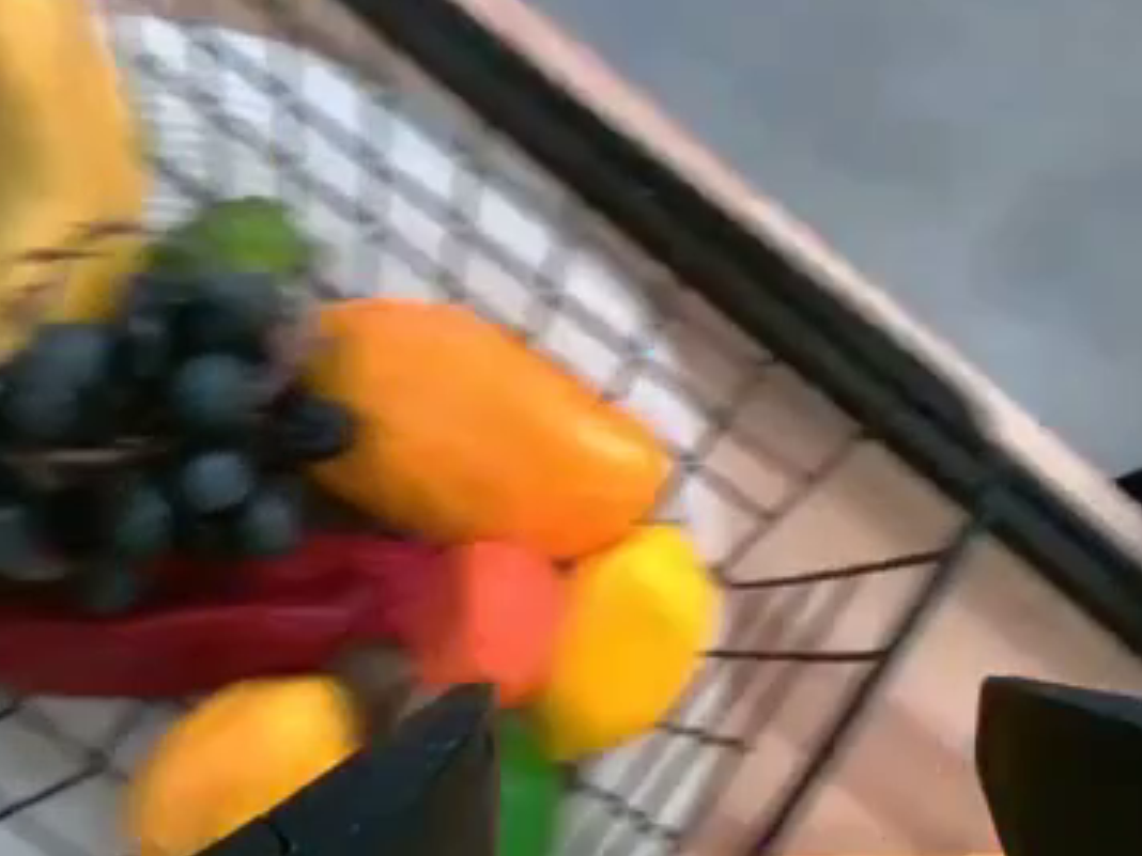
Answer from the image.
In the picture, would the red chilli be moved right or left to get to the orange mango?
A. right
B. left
A
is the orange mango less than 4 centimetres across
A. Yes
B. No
B
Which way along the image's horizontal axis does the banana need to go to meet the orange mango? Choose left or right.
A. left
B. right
B
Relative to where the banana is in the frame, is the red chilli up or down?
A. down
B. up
A
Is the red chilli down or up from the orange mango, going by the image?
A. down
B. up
A
